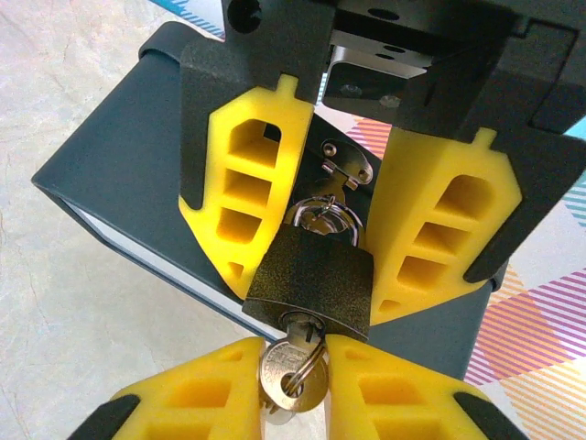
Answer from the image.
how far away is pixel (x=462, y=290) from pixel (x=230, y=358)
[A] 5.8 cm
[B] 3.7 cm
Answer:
A
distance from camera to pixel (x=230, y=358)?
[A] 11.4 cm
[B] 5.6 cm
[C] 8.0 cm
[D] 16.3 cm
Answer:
C
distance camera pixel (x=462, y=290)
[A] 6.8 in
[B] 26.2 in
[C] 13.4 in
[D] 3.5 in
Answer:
D
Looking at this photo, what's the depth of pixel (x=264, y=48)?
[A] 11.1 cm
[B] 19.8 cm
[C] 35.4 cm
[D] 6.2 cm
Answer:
D
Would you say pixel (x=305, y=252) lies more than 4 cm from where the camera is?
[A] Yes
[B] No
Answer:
A
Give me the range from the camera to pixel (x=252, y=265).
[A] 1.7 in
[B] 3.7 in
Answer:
B
